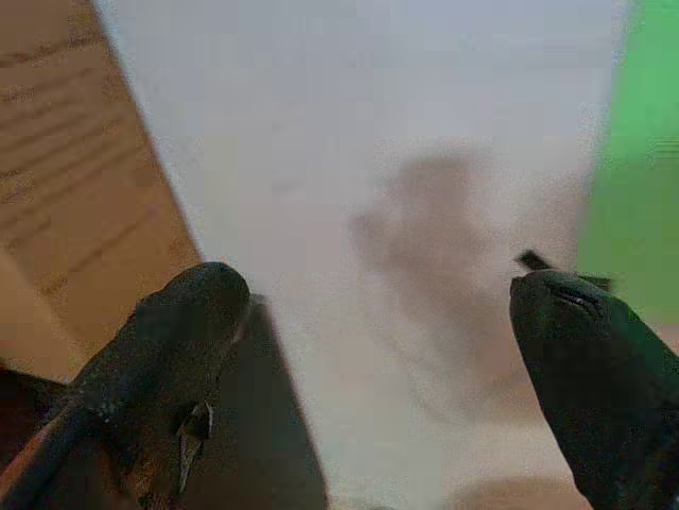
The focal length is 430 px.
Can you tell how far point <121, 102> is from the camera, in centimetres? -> 37.2 centimetres or so.
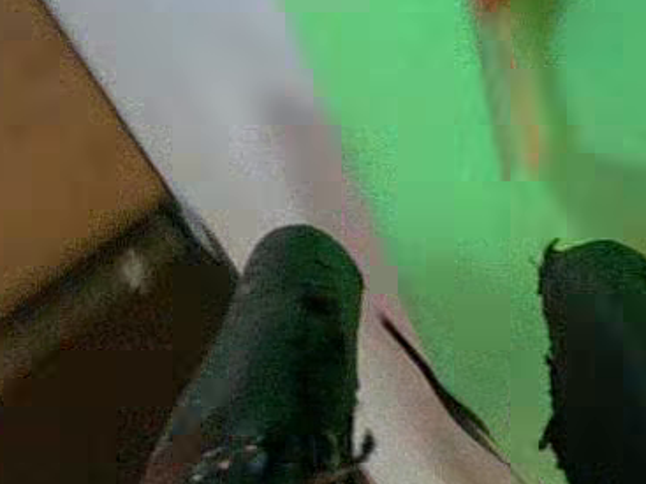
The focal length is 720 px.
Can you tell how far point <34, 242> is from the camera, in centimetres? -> 57.0 centimetres or so.
